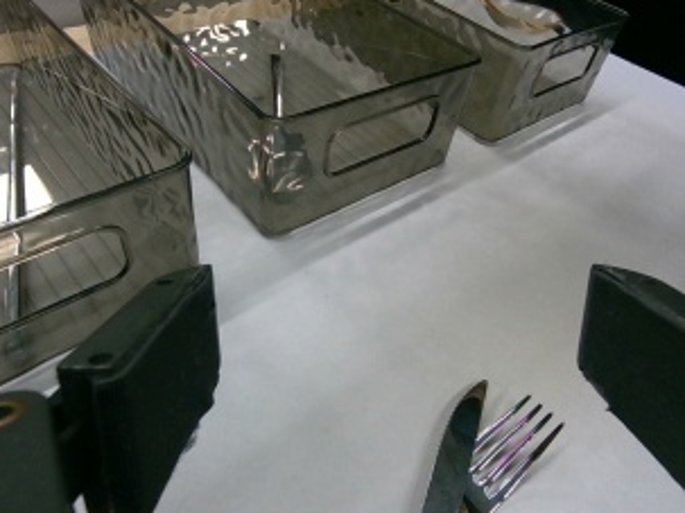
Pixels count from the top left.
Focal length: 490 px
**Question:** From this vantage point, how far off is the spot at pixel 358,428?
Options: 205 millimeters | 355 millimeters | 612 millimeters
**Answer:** 205 millimeters

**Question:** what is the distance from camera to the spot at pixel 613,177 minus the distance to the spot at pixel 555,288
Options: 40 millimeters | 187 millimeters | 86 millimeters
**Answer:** 86 millimeters

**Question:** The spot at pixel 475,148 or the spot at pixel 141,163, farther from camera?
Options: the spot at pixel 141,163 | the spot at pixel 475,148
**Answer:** the spot at pixel 475,148

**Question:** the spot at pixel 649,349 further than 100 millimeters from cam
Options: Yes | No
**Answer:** No

